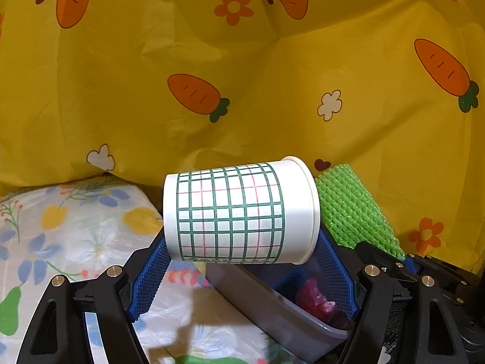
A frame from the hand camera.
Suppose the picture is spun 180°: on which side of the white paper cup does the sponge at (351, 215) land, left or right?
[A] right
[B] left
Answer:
B
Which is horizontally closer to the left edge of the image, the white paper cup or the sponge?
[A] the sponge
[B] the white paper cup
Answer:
B
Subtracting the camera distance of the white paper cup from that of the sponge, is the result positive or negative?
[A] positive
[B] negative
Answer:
A
